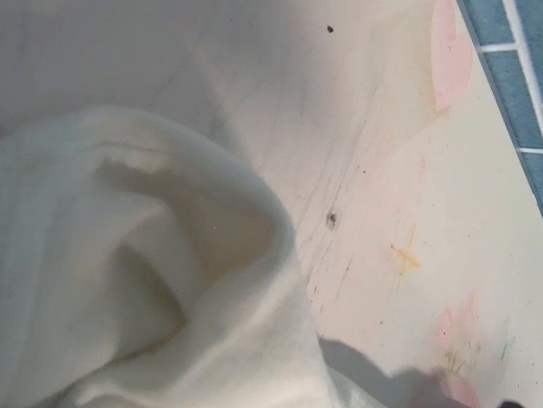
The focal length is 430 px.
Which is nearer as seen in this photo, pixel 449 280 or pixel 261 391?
pixel 261 391

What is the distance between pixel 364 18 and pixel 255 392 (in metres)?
0.12

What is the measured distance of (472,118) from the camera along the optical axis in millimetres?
231

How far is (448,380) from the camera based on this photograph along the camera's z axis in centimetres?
24.8

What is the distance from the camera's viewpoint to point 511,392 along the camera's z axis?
0.35m

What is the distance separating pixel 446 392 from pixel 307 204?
0.565 ft

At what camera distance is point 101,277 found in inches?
3.75

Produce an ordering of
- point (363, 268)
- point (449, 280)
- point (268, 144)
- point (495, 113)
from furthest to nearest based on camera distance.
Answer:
point (495, 113) > point (449, 280) > point (363, 268) > point (268, 144)

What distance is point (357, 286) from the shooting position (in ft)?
0.56

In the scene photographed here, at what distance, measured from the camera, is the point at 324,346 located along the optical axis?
15.8cm

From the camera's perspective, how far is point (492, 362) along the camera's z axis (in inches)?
11.99

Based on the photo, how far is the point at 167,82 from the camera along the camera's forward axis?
0.10 metres

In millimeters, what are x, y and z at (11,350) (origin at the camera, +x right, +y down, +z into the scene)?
(-48, 25, 85)

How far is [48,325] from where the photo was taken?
8.9 cm

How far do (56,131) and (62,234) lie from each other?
0.02 m

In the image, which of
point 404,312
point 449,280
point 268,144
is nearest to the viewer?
point 268,144

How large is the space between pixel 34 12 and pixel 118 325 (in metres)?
0.06

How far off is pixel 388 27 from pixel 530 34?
140mm

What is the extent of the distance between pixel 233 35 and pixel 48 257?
0.07m

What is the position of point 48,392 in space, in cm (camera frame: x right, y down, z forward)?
(-4.3, 3.4, 9.1)

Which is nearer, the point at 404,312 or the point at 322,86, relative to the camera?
the point at 322,86

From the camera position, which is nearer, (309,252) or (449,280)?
(309,252)

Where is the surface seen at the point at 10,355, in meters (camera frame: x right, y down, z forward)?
(-0.048, 0.026, 0.085)
